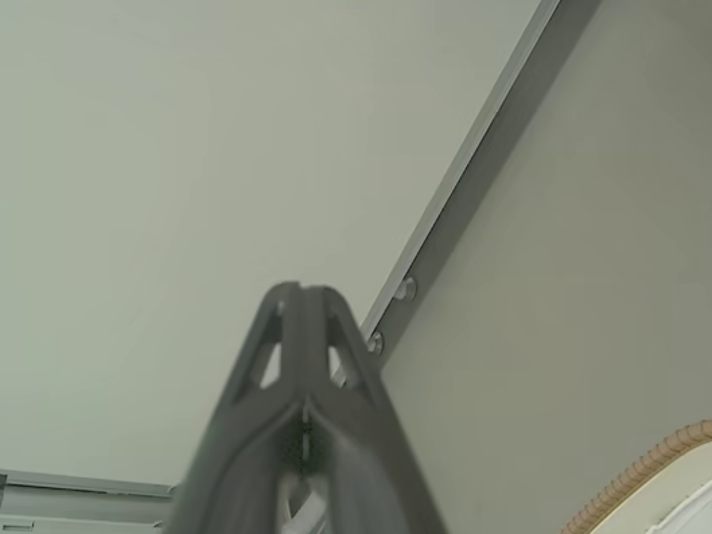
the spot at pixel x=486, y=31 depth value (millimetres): 651
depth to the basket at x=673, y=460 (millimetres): 373
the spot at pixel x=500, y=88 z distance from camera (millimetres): 690
